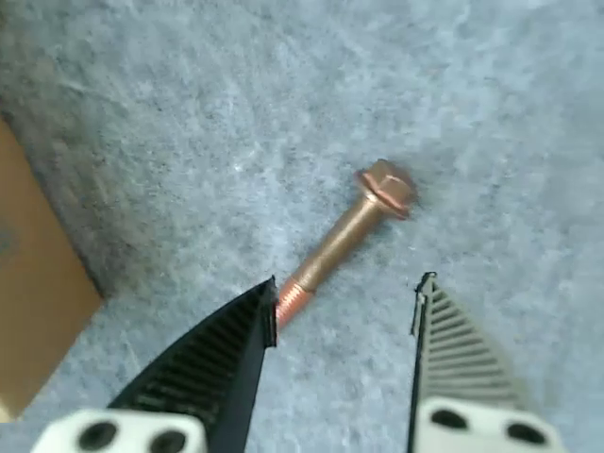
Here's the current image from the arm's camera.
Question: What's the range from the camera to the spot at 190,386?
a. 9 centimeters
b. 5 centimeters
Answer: a

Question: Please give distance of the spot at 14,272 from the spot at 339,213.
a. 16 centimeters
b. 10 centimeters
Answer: b

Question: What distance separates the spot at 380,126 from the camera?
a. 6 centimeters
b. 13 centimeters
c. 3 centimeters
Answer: b

